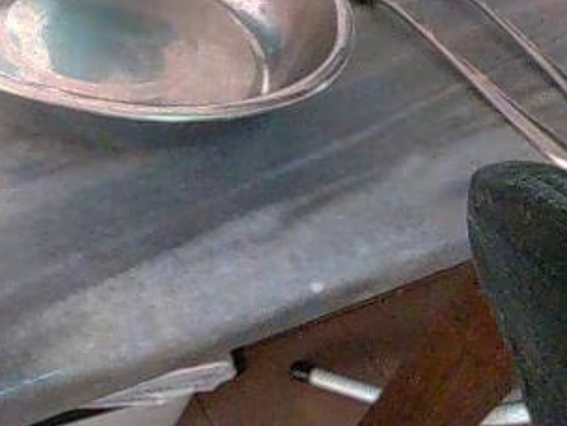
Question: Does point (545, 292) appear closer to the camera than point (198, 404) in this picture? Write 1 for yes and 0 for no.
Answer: 1

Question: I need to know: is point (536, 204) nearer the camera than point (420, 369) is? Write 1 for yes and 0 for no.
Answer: 1

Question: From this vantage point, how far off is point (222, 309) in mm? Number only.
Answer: 186

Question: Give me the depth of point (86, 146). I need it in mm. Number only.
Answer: 206

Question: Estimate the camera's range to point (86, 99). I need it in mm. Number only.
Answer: 179

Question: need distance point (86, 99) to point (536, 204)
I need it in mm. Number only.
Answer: 118

